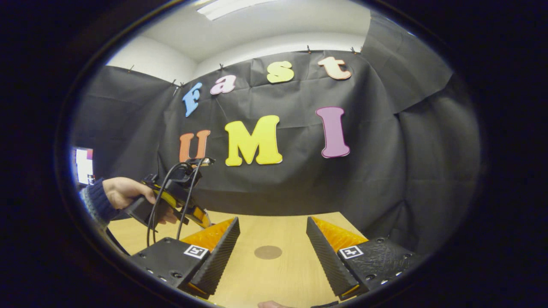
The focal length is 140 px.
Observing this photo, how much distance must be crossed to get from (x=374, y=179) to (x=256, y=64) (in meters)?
1.288

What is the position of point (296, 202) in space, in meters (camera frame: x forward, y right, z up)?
(0.708, 0.117, -0.279)

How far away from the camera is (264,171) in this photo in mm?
752

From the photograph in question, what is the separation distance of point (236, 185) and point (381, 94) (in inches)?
44.43

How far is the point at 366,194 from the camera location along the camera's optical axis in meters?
0.595

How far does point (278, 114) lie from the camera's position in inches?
30.67

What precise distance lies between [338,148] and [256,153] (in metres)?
0.446

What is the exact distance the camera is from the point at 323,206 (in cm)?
67.4

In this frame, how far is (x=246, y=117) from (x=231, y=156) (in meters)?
0.298

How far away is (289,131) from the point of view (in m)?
0.737

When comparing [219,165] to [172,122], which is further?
[172,122]

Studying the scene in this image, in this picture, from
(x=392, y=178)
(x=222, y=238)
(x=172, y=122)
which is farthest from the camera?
(x=172, y=122)

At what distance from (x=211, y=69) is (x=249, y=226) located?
1.718m

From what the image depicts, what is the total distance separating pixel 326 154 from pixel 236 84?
0.896 m

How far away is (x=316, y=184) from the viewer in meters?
0.681

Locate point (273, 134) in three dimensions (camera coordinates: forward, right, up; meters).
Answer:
(0.761, -0.012, 0.150)

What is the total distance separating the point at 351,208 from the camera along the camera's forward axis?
2.032ft

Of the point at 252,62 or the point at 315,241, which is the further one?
the point at 252,62

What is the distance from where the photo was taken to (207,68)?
3.826ft

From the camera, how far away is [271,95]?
0.831 metres

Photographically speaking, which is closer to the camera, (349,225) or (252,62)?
(349,225)

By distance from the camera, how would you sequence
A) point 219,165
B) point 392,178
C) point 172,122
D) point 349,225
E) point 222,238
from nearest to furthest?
point 222,238
point 349,225
point 392,178
point 219,165
point 172,122

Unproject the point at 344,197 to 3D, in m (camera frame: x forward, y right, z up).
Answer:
(0.639, 0.370, -0.244)
